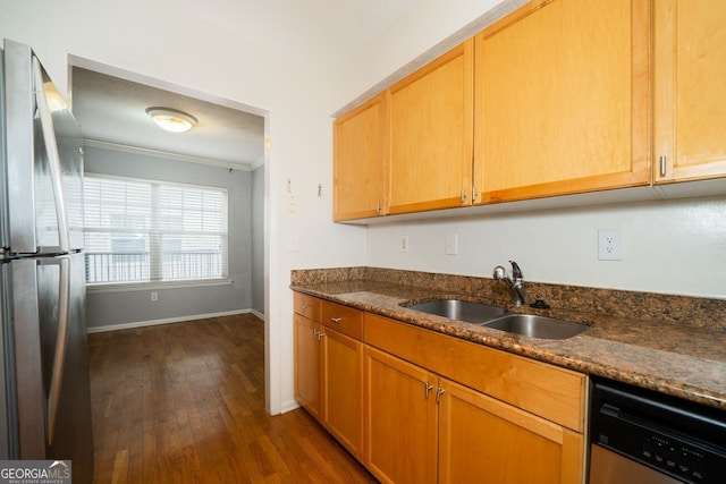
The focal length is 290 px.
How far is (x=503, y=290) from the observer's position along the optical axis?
1.56m

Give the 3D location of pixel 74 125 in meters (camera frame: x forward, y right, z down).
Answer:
(1.29, -1.29, -0.52)

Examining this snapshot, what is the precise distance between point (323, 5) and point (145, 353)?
372 centimetres

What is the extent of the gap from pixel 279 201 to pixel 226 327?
9.74ft

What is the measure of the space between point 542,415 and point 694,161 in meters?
0.84

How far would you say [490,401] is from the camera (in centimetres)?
95

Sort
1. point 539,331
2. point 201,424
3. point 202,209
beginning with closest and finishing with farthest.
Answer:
point 539,331 → point 201,424 → point 202,209

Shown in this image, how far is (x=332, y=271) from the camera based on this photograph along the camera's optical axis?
234 centimetres

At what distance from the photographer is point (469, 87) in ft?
4.42

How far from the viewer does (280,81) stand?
209 cm

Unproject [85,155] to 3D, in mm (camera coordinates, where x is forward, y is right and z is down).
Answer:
(3773, -3626, -1127)

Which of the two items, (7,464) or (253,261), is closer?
(7,464)

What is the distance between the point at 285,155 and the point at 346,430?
181 cm

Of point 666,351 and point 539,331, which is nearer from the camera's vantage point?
point 666,351

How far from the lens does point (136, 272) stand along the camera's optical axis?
4180 mm

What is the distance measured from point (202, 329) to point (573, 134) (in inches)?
182

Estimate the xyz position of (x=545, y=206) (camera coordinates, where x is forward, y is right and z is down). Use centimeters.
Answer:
(138, 87, -17)

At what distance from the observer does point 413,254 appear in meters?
2.09

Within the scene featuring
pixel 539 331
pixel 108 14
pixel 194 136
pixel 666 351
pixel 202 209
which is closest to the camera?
pixel 666 351

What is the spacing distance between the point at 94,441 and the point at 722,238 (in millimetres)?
3232

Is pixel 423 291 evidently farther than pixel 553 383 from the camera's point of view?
Yes

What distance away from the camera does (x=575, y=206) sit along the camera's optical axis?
133cm

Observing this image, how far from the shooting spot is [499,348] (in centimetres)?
91
